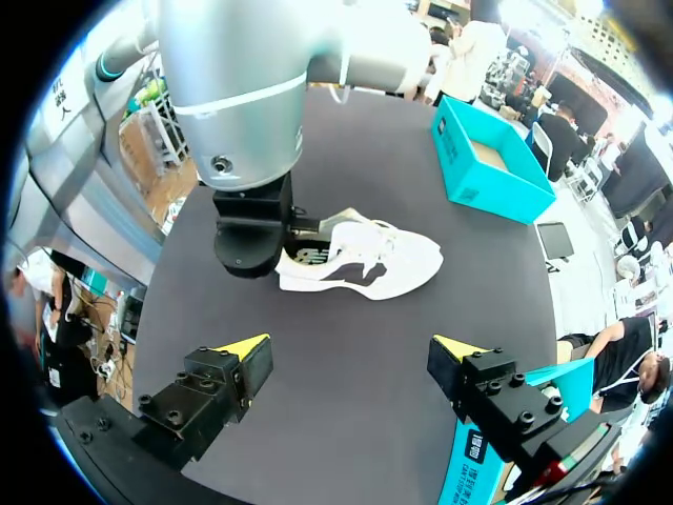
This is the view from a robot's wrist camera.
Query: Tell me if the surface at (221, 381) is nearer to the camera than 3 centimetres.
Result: no
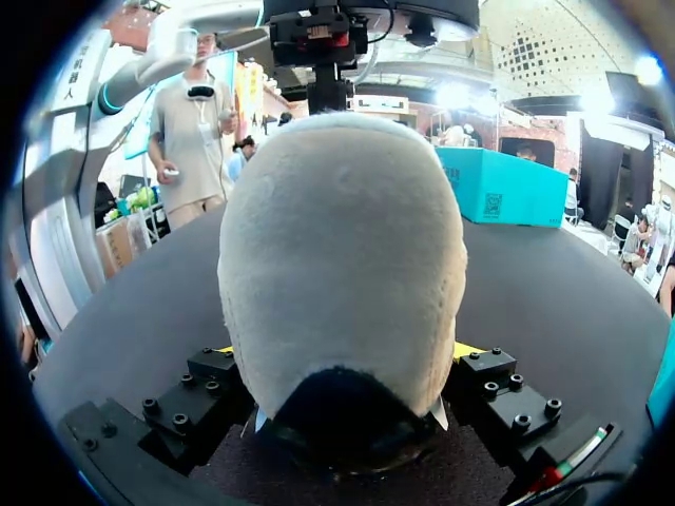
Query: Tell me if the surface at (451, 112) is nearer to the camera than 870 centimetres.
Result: yes
